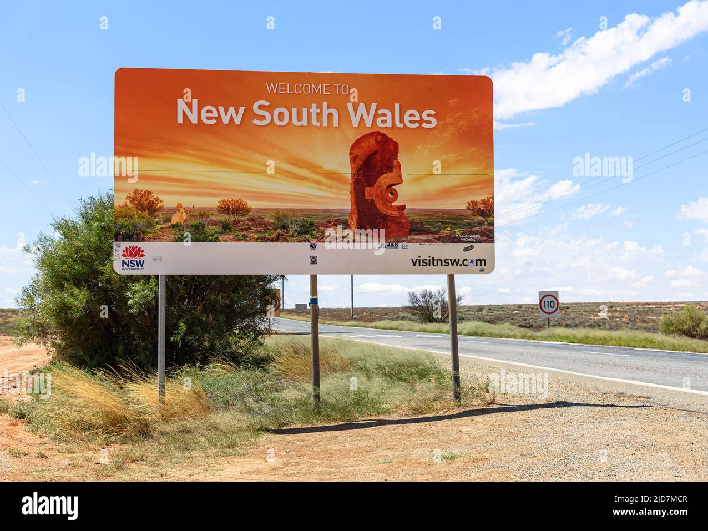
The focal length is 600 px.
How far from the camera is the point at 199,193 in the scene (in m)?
10.6

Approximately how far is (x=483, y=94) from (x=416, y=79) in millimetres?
1248

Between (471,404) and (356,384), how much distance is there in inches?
99.3

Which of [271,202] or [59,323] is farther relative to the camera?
[59,323]

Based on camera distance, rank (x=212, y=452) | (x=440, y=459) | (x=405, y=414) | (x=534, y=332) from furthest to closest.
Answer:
1. (x=534, y=332)
2. (x=405, y=414)
3. (x=212, y=452)
4. (x=440, y=459)

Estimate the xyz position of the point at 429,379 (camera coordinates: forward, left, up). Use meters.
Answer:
(11.91, -1.50, -2.25)

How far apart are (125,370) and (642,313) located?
7531cm

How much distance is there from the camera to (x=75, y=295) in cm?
1317

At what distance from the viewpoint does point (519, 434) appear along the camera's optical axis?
7490 mm

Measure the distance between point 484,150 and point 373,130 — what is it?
206cm

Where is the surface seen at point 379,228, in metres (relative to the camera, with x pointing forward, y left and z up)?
(10.74, -0.46, 0.66)

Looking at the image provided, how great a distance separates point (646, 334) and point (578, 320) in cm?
3130

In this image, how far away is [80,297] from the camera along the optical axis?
13013 mm

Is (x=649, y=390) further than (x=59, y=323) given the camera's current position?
No

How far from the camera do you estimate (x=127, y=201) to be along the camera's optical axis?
10410mm

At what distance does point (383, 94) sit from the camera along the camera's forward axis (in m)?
10.8

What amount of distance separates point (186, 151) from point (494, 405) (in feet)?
22.4

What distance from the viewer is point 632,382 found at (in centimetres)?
1229

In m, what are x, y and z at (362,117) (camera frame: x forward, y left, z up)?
(10.71, -0.14, 2.63)

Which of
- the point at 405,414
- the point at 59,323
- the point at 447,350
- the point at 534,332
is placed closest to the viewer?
the point at 405,414

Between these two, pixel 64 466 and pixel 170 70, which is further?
pixel 170 70

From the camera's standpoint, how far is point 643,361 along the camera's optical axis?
17.4 meters

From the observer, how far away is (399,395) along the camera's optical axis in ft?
36.4
